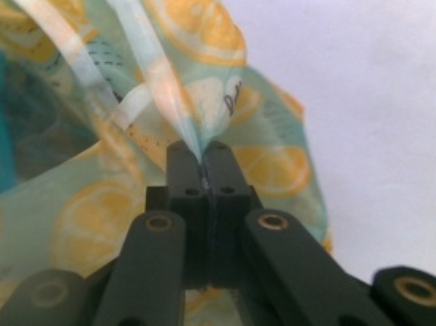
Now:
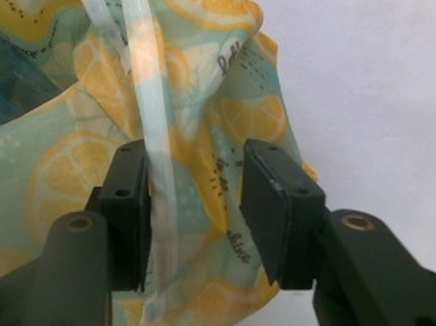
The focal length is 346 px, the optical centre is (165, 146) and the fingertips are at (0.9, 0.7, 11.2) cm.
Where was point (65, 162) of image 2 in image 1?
[95, 205]
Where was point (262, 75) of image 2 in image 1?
[284, 126]
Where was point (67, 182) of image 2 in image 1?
[92, 222]
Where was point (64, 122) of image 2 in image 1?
[93, 172]
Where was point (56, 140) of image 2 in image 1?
[85, 185]
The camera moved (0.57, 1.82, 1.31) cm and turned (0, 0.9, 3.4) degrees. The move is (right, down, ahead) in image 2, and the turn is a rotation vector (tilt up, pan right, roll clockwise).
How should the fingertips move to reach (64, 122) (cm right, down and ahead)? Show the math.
Match in image 1: (93, 172)
Lens distortion: small
Without the rotation = (93, 172) rotated by (0, -0.9, -3.4) degrees = (89, 176)
Disparity in y = 176 − 122 = 54 px
Pixels from centre = 176 − 146 = 30 px
Depth = (focal length × move down − pixels from centre × move ahead) ÷ disparity = (346 × 1.82 − 30 × 1.31) ÷ 54 = (629.72 − 39.3) ÷ 54 = 590.42 ÷ 54 = 10.9 cm
Right of the camera = (x − centre x) × depth ÷ focal length = (64 − 165) × 10.9 ÷ 346 = -3.2 cm
Down from the camera = (y − centre y) × depth ÷ focal length = (122 − 146) × 10.9 ÷ 346 = -0.8 cm
Offset = (right, down, depth) − fingertips = (-3.2, -0.8, 10.9) − (0.9, 0.7, 11.2) = (-4.1, -1.5, -0.3) cm
Between the fingers? maybe
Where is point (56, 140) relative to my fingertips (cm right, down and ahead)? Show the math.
Match in image 1: (85, 185)
Lens distortion: small
Without the rotation = (85, 185) rotated by (0, -0.9, -3.4) degrees = (82, 190)
Disparity in y = 190 − 140 = 50 px
Pixels from centre = 190 − 146 = 44 px
Depth = (focal length × move down − pixels from centre × move ahead) ÷ disparity = (346 × 1.82 − 44 × 1.31) ÷ 50 = (629.72 − 57.64) ÷ 50 = 572.08 ÷ 50 = 11.4 cm
Right of the camera = (x − centre x) × depth ÷ focal length = (56 − 165) × 11.4 ÷ 346 = -3.6 cm
Down from the camera = (y − centre y) × depth ÷ focal length = (140 − 146) × 11.4 ÷ 346 = -0.2 cm
Offset = (right, down, depth) − fingertips = (-3.6, -0.2, 11.4) − (0.9, 0.7, 11.2) = (-4.5, -0.9, 0.2) cm
Between the fingers? maybe
